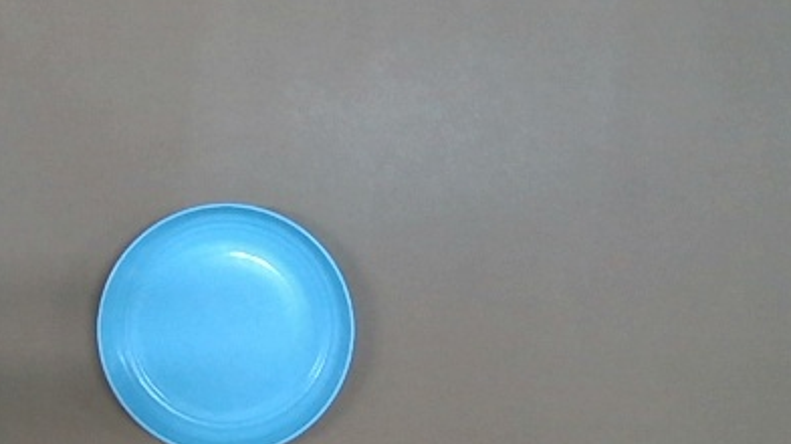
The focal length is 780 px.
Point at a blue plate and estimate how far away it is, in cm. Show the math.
Pixel: (227, 315)
Edge pixels: (136, 420), (315, 240)
Span in the image = √((315 − 136)² + (420 − 240)²) = 254 px
Actual span ≈ 19.8 cm
Distance from the camera = focal length × actual span / span in the image = 780 × 19.8 / 254 = 60.8 cm
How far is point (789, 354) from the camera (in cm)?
63.5
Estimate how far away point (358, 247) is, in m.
0.627
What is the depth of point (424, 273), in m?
0.628
